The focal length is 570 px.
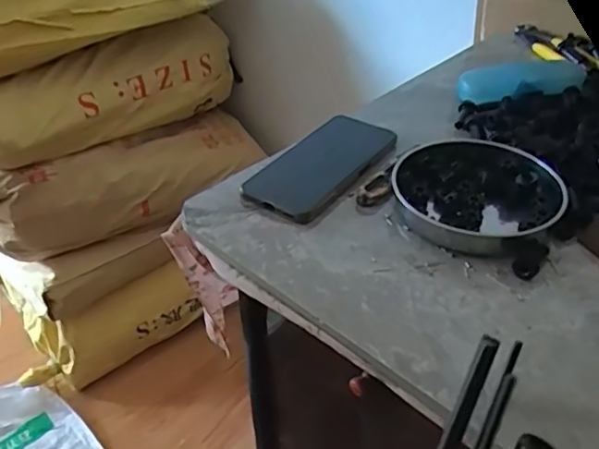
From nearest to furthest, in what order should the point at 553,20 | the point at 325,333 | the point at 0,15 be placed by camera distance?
the point at 325,333
the point at 553,20
the point at 0,15

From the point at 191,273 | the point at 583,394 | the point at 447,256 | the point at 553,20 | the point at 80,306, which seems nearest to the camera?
the point at 583,394

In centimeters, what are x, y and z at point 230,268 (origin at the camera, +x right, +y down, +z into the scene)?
(-5.7, 3.6, 47.1)

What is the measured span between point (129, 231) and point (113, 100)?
29.4 cm

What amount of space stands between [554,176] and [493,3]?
50.4 cm

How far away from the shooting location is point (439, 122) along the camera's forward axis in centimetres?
63.6

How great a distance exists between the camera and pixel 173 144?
1.310 meters

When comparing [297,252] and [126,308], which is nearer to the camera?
[297,252]

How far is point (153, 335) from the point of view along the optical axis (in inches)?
53.78

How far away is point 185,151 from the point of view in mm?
1313

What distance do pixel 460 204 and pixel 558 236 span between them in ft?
0.274

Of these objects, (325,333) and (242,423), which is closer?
(325,333)

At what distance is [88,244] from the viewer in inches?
48.48

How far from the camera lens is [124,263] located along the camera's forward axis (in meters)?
1.288

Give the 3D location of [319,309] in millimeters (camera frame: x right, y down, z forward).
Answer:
(15, 62, 415)

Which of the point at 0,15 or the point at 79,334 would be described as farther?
the point at 79,334

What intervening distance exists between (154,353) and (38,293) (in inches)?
12.56

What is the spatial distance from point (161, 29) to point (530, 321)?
3.334 ft

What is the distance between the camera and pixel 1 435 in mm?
1246

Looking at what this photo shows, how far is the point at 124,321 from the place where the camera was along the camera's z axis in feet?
4.240

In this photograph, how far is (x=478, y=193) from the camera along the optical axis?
0.518 meters

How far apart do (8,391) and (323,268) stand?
113.5 centimetres

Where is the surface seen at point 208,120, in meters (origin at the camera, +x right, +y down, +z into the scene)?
(-0.227, -0.260, 1.419)
